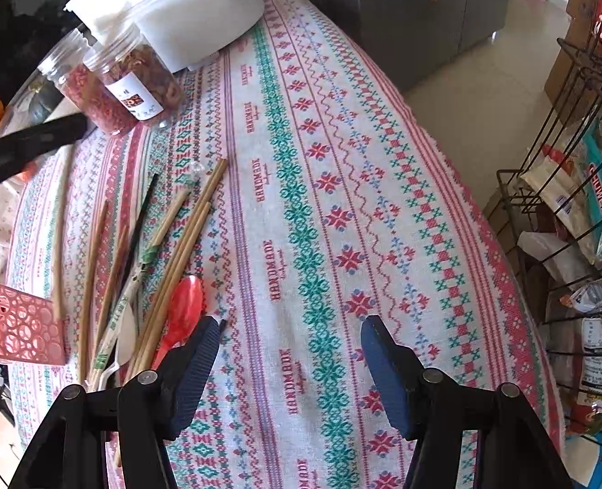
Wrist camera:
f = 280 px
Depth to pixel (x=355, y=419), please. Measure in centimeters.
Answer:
13.4 cm
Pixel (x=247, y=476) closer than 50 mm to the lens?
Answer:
No
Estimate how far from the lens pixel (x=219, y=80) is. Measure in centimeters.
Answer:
26.1 cm
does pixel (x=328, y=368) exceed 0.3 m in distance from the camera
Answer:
No
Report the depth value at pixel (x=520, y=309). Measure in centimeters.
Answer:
13.2 cm
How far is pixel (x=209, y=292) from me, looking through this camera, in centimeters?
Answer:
18.2 cm
